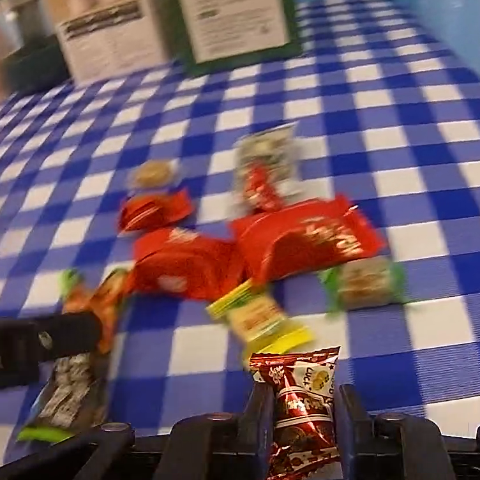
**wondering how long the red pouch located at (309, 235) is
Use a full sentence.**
End to end, the red pouch located at (309, 235) spans about 6.6 centimetres.

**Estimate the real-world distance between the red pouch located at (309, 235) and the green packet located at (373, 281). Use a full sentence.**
As the crow flies, the red pouch located at (309, 235) to the green packet located at (373, 281) is 3.8 centimetres.

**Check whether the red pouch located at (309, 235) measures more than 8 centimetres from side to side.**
no

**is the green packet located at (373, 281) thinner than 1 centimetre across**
no

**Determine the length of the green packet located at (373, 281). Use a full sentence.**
Physically, the green packet located at (373, 281) is about 3.9 centimetres in length.

